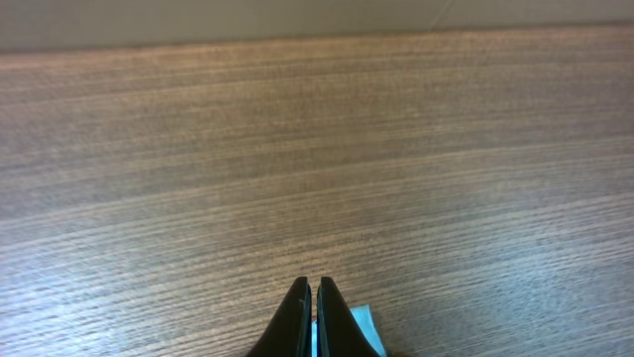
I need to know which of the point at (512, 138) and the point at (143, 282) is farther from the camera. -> The point at (512, 138)
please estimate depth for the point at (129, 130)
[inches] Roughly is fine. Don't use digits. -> Seven inches
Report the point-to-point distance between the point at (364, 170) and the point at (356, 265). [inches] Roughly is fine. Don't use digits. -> Two inches
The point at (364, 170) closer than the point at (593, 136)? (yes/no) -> Yes
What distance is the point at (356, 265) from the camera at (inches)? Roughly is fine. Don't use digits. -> Seven inches
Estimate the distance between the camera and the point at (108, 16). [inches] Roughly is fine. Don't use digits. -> Seven inches
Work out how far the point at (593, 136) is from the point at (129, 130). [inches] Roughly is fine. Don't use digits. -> Twelve inches
